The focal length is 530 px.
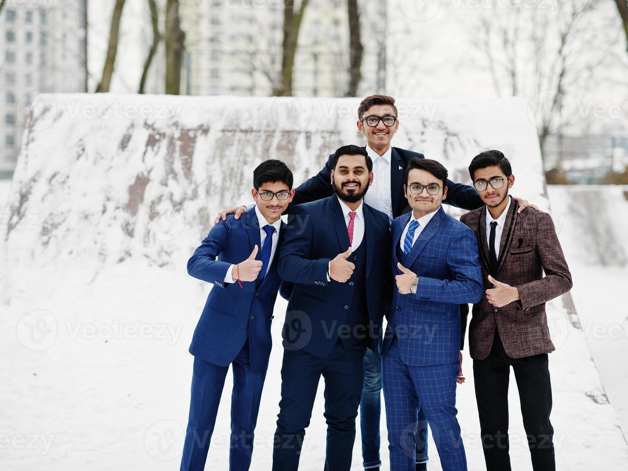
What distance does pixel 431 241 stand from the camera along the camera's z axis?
2.82 meters

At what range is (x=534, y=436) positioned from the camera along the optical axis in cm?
281

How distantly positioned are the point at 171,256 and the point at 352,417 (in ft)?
12.5

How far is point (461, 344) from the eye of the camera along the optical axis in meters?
2.91

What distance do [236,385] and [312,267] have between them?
0.90 m

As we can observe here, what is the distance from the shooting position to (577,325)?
16.9 feet

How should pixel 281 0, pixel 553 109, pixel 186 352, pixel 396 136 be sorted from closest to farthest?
pixel 186 352, pixel 396 136, pixel 281 0, pixel 553 109

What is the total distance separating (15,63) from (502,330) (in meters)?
60.3

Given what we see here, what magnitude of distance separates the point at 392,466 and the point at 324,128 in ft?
15.5

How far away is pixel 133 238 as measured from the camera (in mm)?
6272

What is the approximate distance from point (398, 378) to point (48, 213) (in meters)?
5.12

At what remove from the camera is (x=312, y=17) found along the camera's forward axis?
47765 mm

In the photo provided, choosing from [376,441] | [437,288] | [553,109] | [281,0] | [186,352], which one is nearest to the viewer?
[437,288]

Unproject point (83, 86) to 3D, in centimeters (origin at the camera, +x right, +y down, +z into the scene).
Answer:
(-730, -474, 1701)

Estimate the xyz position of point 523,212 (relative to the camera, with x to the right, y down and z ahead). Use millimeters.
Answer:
(1148, -128, 2883)

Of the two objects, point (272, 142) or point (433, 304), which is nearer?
point (433, 304)

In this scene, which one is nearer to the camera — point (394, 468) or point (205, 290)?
point (394, 468)

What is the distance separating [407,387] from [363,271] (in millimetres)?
672

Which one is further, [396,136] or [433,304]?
[396,136]

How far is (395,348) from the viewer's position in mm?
2895

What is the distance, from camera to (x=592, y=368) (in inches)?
184

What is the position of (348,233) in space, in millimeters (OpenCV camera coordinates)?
(192, -9, 2936)

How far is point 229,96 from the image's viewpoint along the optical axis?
717 centimetres
